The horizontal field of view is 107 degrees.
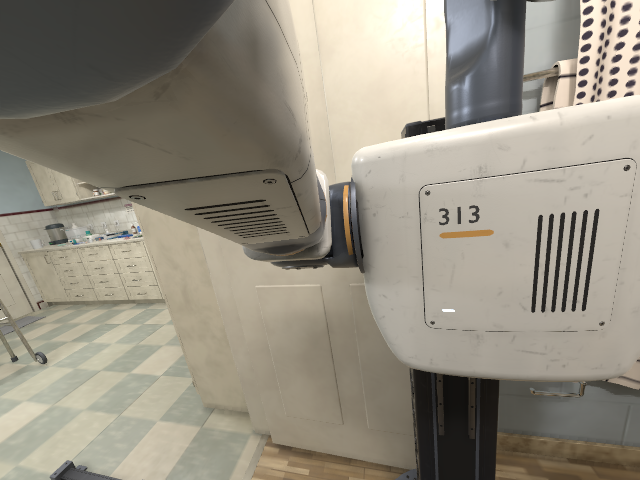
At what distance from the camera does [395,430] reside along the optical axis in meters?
0.927

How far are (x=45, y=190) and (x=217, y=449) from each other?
4.234 m

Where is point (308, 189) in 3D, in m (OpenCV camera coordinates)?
(-0.005, -0.021, 0.099)

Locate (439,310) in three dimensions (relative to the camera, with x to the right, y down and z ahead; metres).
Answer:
(0.127, 0.075, 0.251)

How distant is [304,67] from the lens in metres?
0.661

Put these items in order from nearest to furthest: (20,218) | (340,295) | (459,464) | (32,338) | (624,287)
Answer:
(624,287), (459,464), (340,295), (32,338), (20,218)

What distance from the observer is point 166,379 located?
5.557 ft

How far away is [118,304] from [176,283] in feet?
9.472

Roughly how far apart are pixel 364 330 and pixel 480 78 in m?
0.773

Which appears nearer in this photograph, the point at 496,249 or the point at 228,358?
the point at 496,249

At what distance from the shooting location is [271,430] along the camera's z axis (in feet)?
3.699

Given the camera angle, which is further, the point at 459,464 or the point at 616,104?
the point at 459,464

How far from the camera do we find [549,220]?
204 millimetres

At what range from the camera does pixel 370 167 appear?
0.243 m

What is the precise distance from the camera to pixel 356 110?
0.653m

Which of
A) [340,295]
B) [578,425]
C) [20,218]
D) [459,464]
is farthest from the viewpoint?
[20,218]

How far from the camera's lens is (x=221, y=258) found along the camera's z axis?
97.0cm

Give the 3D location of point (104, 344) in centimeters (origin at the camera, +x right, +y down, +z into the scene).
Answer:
(-206.5, 100.1, 227.1)

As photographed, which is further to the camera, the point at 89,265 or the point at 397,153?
the point at 89,265

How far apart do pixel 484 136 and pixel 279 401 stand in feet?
4.007

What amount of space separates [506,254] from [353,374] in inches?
33.70

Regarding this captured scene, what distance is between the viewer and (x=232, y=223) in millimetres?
118

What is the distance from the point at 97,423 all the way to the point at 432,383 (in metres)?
1.995
